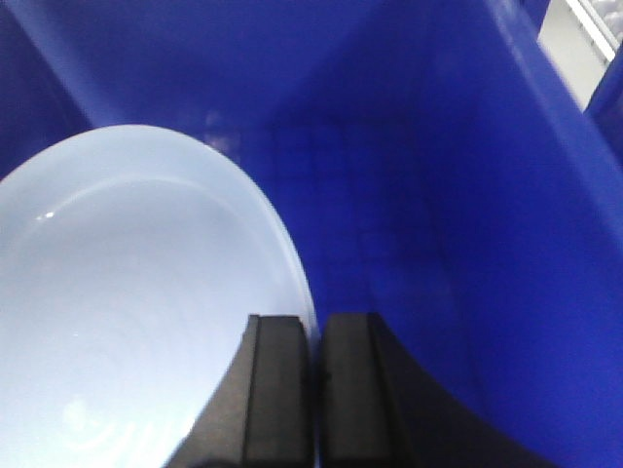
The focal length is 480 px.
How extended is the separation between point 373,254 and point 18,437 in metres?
0.272

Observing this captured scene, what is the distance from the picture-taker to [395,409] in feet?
0.252

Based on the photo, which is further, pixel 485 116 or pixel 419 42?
pixel 419 42

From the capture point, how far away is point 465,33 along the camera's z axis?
0.317m

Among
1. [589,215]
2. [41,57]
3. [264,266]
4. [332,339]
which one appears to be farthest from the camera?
[41,57]

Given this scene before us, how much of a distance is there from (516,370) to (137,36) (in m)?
0.356

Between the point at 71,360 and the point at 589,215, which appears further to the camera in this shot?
the point at 589,215

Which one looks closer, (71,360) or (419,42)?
(71,360)

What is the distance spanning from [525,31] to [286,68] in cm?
20.5

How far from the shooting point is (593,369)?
20.4 centimetres

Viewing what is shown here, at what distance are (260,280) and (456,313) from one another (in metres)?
0.239

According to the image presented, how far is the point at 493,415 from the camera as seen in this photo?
0.301m

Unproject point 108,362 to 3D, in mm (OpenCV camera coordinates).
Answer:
(-64, 46, 154)

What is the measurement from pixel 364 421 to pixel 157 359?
90mm

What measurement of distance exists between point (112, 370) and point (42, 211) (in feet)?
0.205

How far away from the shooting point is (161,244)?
0.515 ft

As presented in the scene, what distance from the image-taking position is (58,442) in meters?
0.149

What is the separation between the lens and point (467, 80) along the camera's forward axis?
1.038 feet

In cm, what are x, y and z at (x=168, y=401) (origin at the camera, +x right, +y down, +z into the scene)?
(-4.3, 5.5, 14.6)

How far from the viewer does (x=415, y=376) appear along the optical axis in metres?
0.086

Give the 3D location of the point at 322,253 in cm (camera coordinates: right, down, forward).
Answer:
(1.0, 2.8, 38.4)

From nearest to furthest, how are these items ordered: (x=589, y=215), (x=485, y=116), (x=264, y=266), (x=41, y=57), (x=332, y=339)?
(x=332, y=339), (x=264, y=266), (x=589, y=215), (x=485, y=116), (x=41, y=57)

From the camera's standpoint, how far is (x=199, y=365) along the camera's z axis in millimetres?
146
